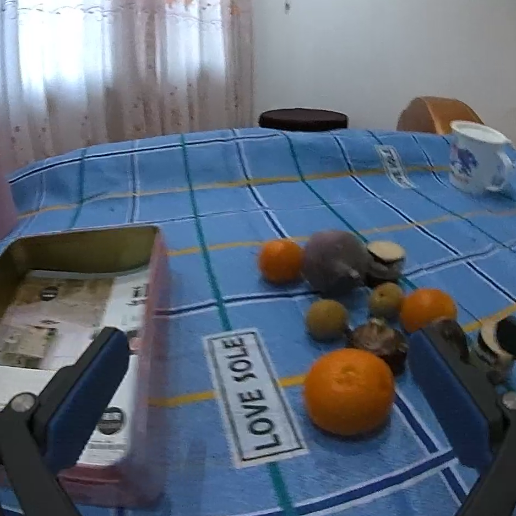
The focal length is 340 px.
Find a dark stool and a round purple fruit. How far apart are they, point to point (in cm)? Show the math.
Dark stool: at (303, 118), depth ≈ 208.7 cm
Round purple fruit: at (335, 262), depth ≈ 23.0 cm
Offset across the image ≈ 79.4 cm
Depth offset = 208.7 - 23.0 = 185.7 cm
Straight-line distance = sqrt(offset across the image^2 + depth offset^2) = sqrt(79.4^2 + 185.7^2) = 202.0 cm
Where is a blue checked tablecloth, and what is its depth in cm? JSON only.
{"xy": [222, 199], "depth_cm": 41.4}
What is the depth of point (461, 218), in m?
0.369
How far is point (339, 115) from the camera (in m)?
2.139
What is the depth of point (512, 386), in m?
0.157
